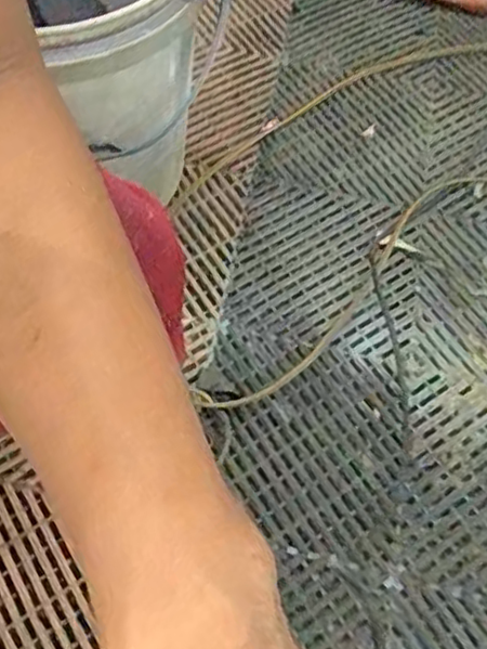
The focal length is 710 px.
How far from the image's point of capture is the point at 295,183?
32.41 inches

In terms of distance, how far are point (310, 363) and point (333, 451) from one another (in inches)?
3.54

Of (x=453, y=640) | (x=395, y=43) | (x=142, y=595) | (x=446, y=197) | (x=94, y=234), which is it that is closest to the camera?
(x=142, y=595)

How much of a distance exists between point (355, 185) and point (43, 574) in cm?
52.4

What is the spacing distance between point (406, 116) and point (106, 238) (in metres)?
0.688

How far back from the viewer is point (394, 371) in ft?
2.383

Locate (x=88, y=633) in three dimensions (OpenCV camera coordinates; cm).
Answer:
(-13.0, 25.5, 61.1)

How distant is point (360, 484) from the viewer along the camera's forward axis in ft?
2.258

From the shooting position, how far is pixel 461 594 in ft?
2.160

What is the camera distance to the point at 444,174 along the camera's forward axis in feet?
2.735

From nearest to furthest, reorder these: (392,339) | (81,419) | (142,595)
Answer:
(142,595) < (81,419) < (392,339)

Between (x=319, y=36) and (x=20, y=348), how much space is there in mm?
820

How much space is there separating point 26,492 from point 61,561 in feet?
0.230

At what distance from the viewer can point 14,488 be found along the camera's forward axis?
657mm

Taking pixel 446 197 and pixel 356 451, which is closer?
pixel 356 451

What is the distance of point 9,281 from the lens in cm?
24.9

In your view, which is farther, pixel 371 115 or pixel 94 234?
pixel 371 115

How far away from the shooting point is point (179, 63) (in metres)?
0.597

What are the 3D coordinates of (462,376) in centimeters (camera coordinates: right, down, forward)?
(21.8, 5.0, 73.7)

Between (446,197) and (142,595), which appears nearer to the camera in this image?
(142,595)

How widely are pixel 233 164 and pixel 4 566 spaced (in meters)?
0.489

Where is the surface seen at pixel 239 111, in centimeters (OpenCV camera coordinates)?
(-0.5, -26.5, 86.7)

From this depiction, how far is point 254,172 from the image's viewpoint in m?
0.825
